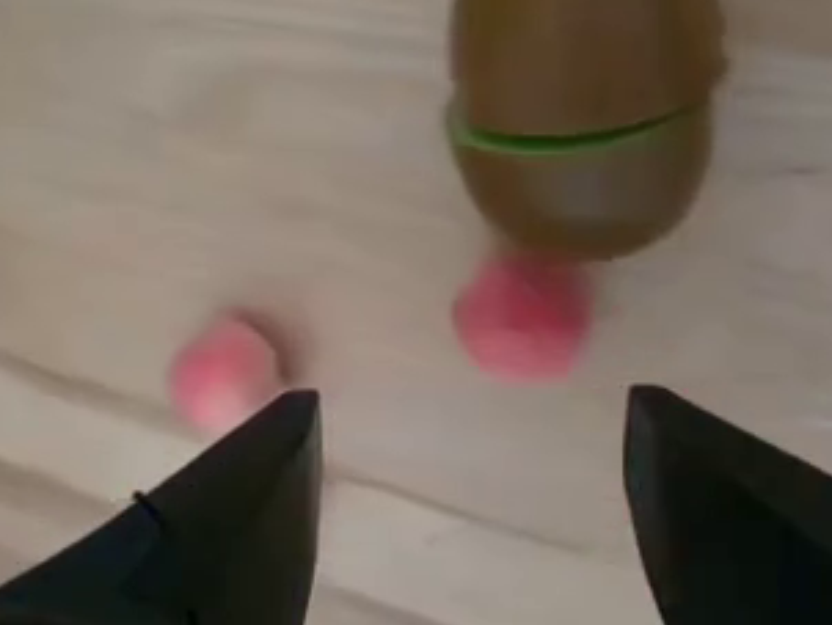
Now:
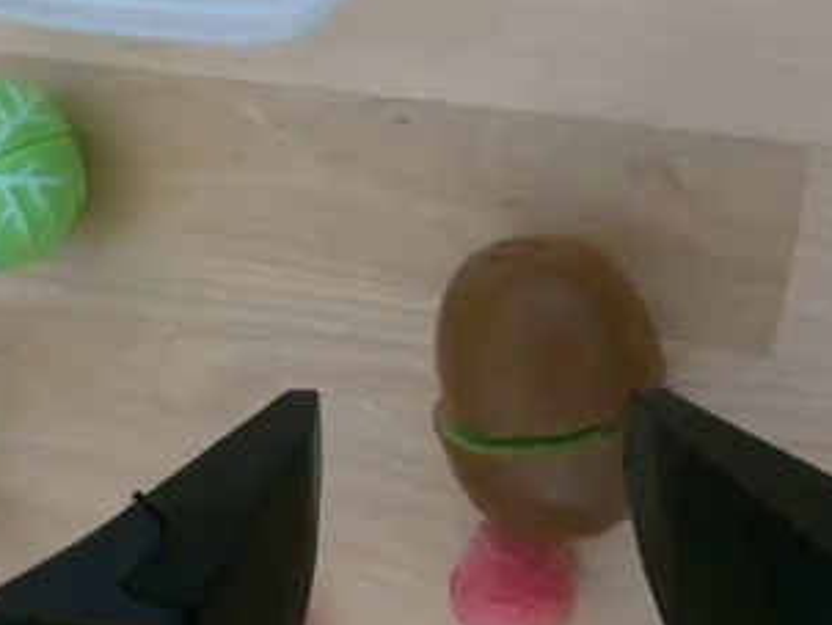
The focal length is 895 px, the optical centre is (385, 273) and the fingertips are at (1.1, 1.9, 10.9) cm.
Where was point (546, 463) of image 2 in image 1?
[580, 167]
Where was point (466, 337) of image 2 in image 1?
[489, 14]
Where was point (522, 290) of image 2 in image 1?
out of view
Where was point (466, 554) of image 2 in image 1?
[475, 277]
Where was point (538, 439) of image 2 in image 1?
[572, 137]
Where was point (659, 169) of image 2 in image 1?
out of view
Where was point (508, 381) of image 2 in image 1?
[539, 66]
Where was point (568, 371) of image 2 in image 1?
[612, 55]
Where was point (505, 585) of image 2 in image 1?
[516, 311]
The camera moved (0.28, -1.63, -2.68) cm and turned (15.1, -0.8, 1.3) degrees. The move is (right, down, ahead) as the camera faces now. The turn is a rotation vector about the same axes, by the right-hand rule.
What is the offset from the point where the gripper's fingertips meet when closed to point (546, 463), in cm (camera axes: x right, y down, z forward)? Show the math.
Same point in image 1: (580, 167)
Lens distortion: small
Without the rotation = (580, 167) rotated by (-15.1, 0.8, -1.3) degrees = (594, 400)
Disparity in y = 400 - 463 = -63 px
Pixels from centre = 400 - 273 = 127 px
Depth = (focal length × move down - pixels from centre × move ahead) / disparity = (895 × (-1.63) - 127 × (-2.68)) / (-63) = (-1458.85 - (-340.36)) / (-63) = -1118.49 / (-63) = 17.8 cm
Right of the camera = (x - centre x) × depth / focal length = (546 - 385) × 17.8 / 895 = 3.2 cm
Down from the camera = (y - centre y) × depth / focal length = (463 - 273) × 17.8 / 895 = 3.8 cm
From the fingertips = (right, down, depth) - fingertips = (3.2, 3.8, 17.8) - (1.1, 1.9, 10.9) = (2.1, 1.9, 6.9) cm
Between the fingers? no
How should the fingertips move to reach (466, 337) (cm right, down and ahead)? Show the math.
Same point in image 1: (489, 14)
Lens distortion: small
Without the rotation = (489, 14) rotated by (-15.1, 0.8, -1.3) degrees = (494, 254)
Disparity in y = 254 - 337 = -83 px
Pixels from centre = 254 - 273 = -19 px
Depth = (focal length × move down - pixels from centre × move ahead) / disparity = (895 × (-1.63) - (-19) × (-2.68)) / (-83) = (-1458.85 - 50.92) / (-83) = -1509.77 / (-83) = 18.2 cm
Right of the camera = (x - centre x) × depth / focal length = (466 - 385) × 18.2 / 895 = 1.6 cm
Down from the camera = (y - centre y) × depth / focal length = (337 - 273) × 18.2 / 895 = 1.3 cm
From the fingertips = (right, down, depth) - fingertips = (1.6, 1.3, 18.2) - (1.1, 1.9, 10.9) = (0.5, -0.6, 7.3) cm
Between the fingers? no
